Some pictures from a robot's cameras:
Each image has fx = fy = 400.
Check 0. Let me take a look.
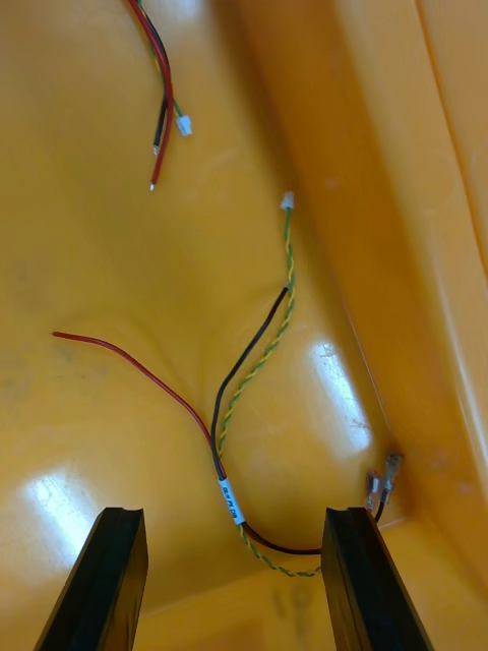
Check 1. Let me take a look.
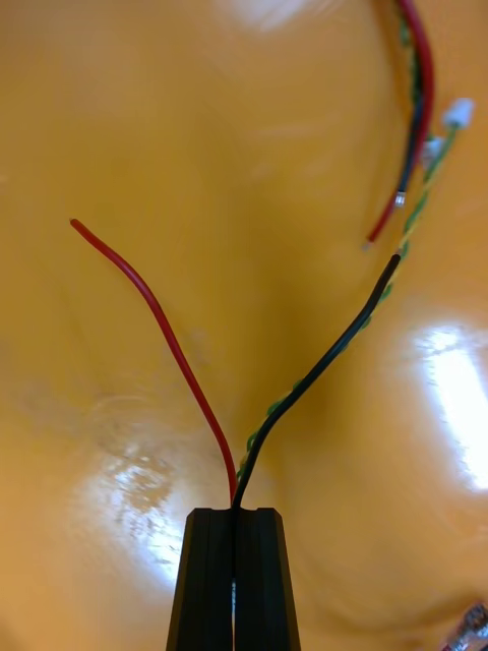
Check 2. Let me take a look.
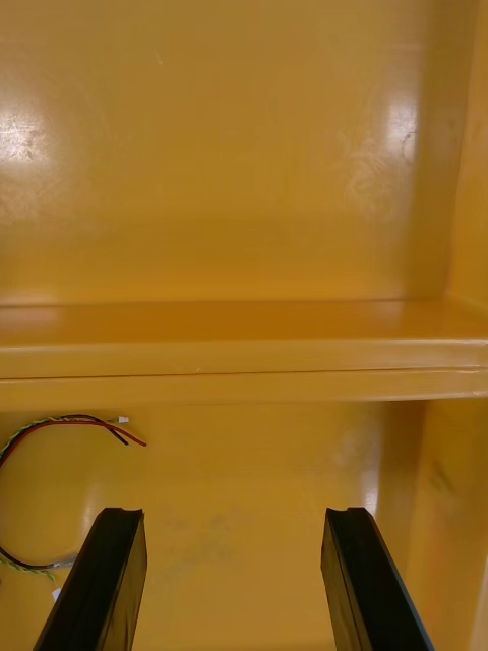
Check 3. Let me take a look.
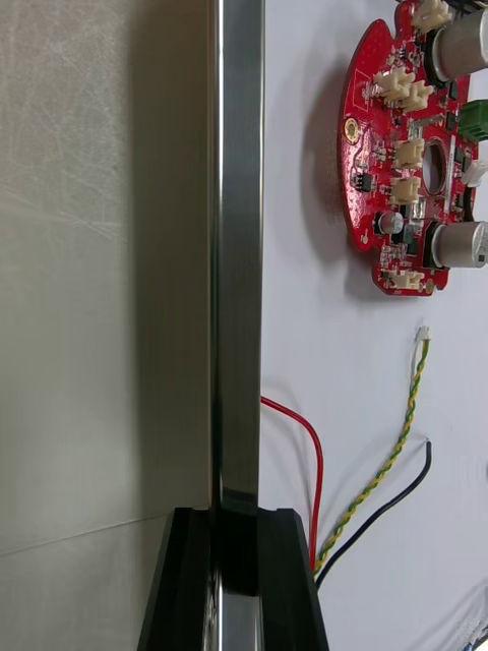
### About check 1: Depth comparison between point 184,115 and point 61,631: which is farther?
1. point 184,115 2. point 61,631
2.

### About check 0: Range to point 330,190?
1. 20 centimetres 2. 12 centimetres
2.

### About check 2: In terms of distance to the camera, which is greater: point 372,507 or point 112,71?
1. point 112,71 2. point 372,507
2.

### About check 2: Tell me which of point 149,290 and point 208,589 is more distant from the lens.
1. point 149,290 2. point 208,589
2.

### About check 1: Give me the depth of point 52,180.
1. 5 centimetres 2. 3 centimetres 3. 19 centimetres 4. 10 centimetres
4.

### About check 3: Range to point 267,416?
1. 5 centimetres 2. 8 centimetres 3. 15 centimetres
3.

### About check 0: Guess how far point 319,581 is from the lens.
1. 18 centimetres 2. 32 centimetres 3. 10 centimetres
1.

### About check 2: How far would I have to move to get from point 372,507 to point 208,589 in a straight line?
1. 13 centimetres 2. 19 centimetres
1.

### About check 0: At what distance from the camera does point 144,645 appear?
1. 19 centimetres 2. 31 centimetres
1.

